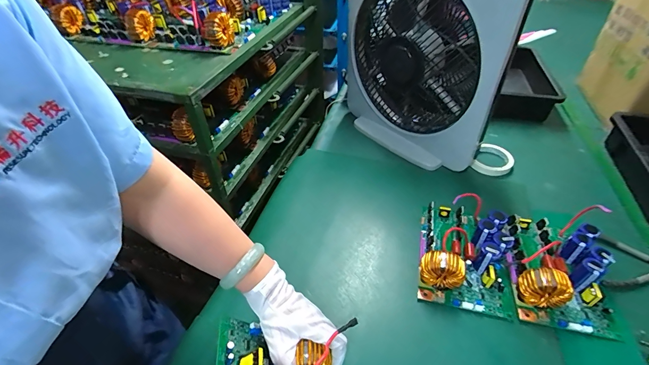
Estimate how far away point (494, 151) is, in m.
0.736
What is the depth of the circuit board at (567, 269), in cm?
52.0
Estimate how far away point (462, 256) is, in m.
0.516
